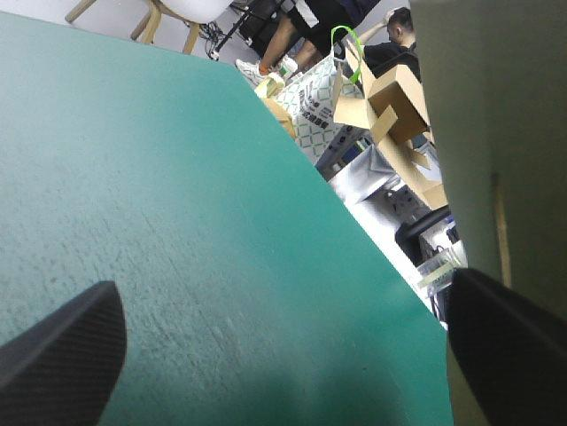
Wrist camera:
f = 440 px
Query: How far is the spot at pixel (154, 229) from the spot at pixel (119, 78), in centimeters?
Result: I get 25 cm.
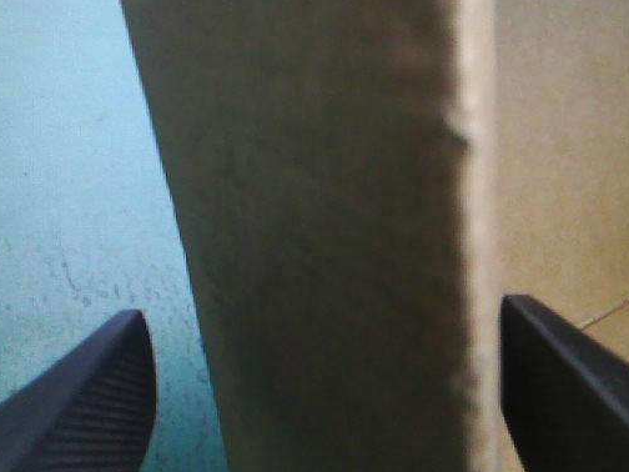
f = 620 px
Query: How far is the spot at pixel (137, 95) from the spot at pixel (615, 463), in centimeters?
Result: I get 48 cm.
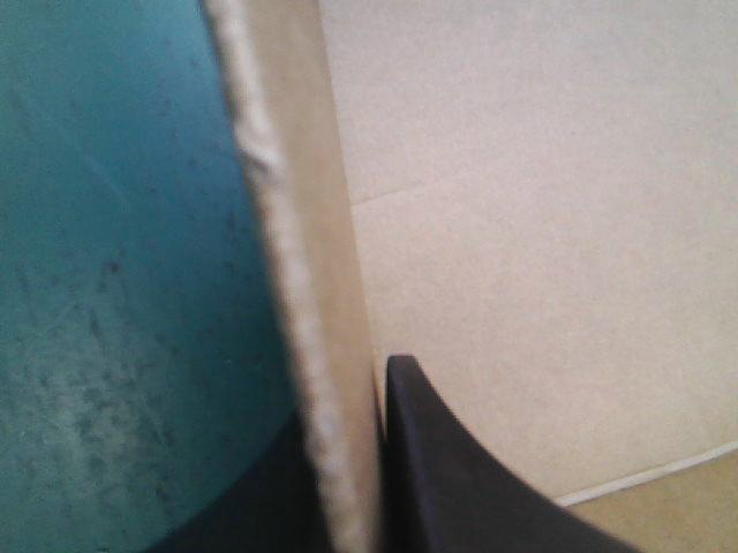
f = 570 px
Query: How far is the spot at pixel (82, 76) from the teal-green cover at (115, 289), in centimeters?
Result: I get 7 cm.
